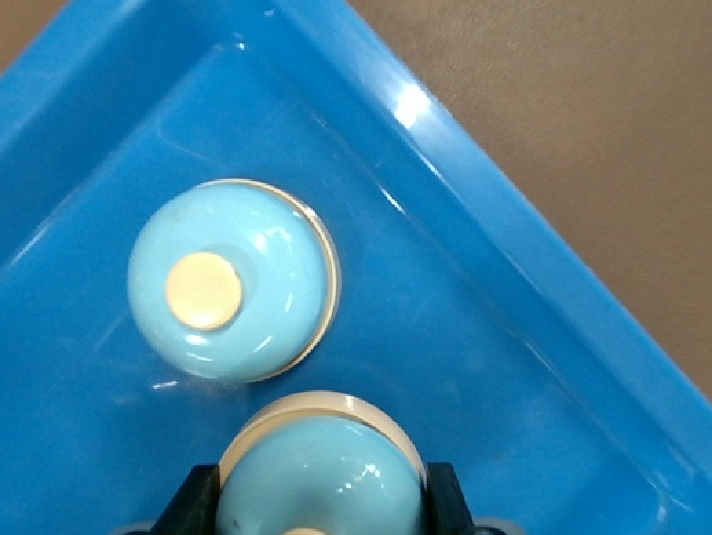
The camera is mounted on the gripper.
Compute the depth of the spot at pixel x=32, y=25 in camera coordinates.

18.4 centimeters

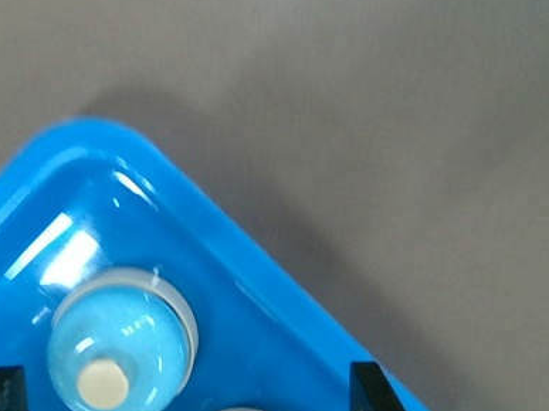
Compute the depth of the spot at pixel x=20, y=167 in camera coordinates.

20.0 centimeters

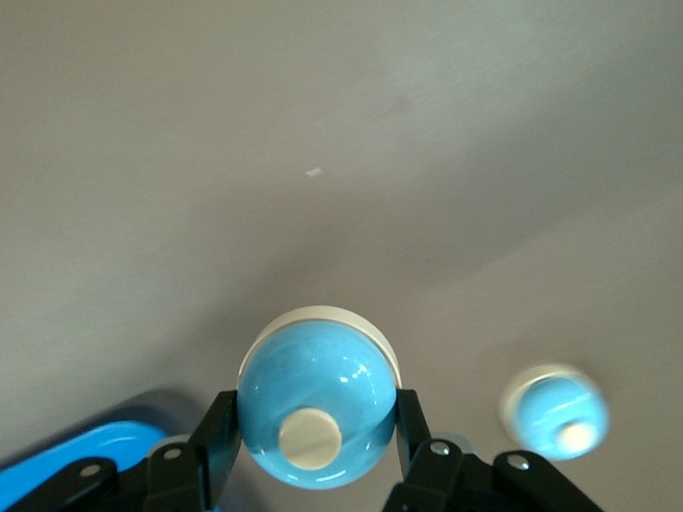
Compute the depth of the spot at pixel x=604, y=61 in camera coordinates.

25.8 centimeters

